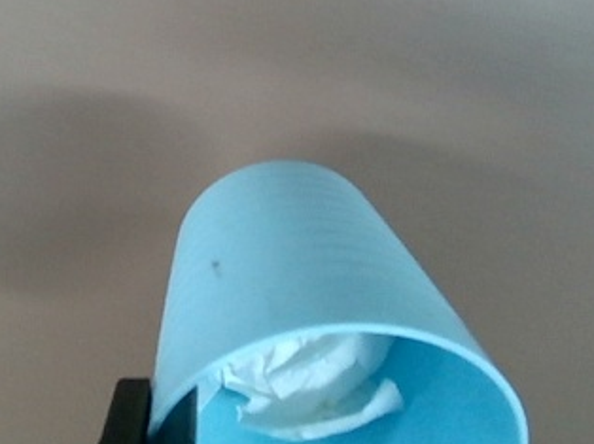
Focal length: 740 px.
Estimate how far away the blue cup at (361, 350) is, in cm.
15.1
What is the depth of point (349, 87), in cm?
27.0
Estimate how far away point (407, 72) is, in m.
0.269
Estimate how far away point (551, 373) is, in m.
0.314
